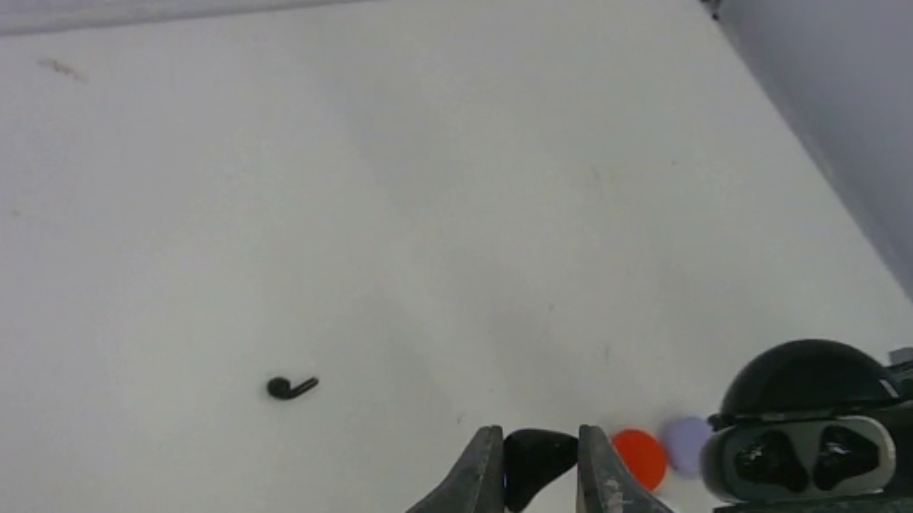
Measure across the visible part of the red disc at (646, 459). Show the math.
Real size: about 4.5 cm
Opposite edges: (628, 430), (660, 481)
Size in pixels = sqrt((660 - 628)^2 + (481 - 430)^2) = 60 px
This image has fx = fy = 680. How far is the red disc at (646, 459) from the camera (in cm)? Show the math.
Distance from the camera = focal length * real size / size in pixels = 680 * 4.5 / 60 = 51.0 cm
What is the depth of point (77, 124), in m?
0.47
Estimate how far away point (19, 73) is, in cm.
47.4
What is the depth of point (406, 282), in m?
0.52
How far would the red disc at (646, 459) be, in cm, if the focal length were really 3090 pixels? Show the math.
Distance from the camera = focal length * real size / size in pixels = 3090 * 4.5 / 60 = 231.8 cm
